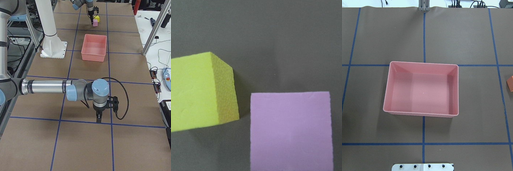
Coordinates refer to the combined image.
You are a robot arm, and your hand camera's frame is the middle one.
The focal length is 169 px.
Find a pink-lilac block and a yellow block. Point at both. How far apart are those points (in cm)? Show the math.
Pink-lilac block: pixel (291, 130), depth ≈ 13.1 cm
Yellow block: pixel (190, 93), depth ≈ 13.7 cm
Gap across the image ≈ 8.6 cm
Depth gap = 13.7 - 13.1 = 0.6 cm
Straight-line distance = √(gap across the image² + depth gap²) = √(8.6² + 0.6²) = 8.6 cm
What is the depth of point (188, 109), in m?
0.135
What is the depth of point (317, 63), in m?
0.199
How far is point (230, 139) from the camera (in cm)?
19.0
